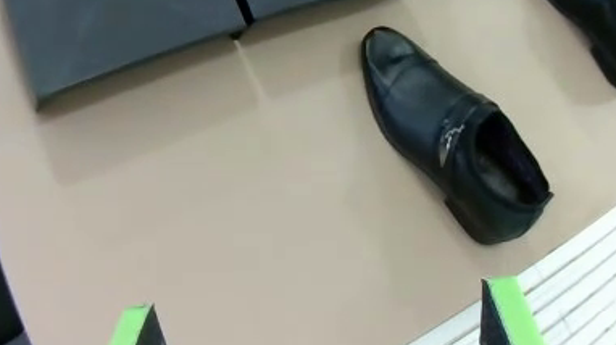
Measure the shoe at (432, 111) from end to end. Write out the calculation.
Actual size ~ 26.8 cm
Edges: (367, 36), (530, 225)
Size in pixels = sqrt((530 - 367)**2 + (225 - 36)**2) = 250 px
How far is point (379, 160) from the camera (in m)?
0.61
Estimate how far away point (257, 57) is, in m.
0.62
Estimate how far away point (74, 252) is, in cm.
49.7
